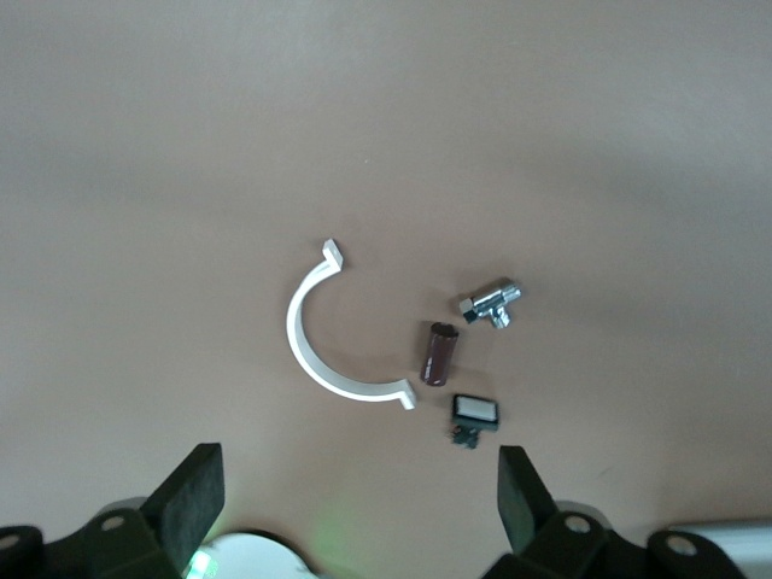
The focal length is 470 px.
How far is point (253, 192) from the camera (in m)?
0.443
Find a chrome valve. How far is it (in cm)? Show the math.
Location: (491, 304)
Edge pixels: (467, 321), (520, 296)
Apparent size = sqrt((520 - 467)**2 + (321 - 296)**2) = 59 px
Physical size ~ 5.5 cm
Distance = focal length * physical size / apparent size = 470 * 5.5 / 59 = 43.8 cm
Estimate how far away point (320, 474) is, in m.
0.580
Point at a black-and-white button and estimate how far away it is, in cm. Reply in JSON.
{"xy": [472, 415], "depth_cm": 49.0}
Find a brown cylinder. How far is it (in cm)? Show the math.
Location: (439, 354)
Edge pixels: (431, 384), (446, 325)
Apparent size = sqrt((446 - 431)**2 + (384 - 325)**2) = 61 px
Physical size ~ 6.4 cm
Distance = focal length * physical size / apparent size = 470 * 6.4 / 61 = 49.3 cm
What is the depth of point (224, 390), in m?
0.542
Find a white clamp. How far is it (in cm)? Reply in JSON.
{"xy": [303, 346], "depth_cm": 49.5}
